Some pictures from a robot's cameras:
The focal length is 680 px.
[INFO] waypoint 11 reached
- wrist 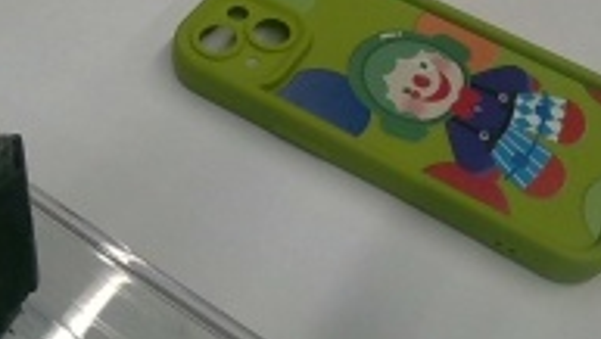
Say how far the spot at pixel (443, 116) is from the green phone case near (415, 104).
1.0 centimeters.

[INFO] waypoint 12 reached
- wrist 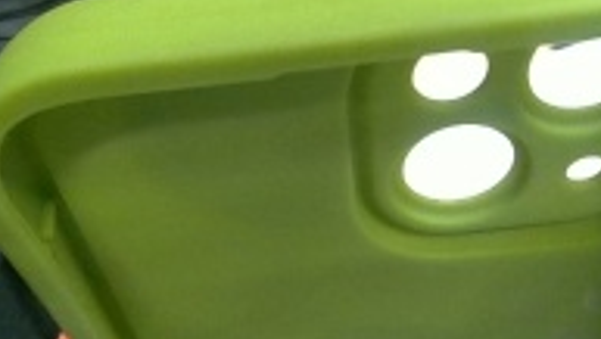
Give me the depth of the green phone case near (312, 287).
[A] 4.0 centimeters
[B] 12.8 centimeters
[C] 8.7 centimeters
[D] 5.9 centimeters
C

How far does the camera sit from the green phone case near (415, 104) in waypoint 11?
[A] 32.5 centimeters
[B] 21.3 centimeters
B

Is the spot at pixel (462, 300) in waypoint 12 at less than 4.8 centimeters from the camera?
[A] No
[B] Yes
A

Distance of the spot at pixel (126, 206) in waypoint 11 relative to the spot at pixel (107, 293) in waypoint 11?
2.7 centimeters.

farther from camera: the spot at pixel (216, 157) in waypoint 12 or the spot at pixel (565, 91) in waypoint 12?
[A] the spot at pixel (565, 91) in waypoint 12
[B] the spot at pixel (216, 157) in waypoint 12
A

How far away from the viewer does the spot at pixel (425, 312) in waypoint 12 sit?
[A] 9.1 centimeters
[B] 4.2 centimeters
A

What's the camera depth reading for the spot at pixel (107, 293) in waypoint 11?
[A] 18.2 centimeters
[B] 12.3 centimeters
A

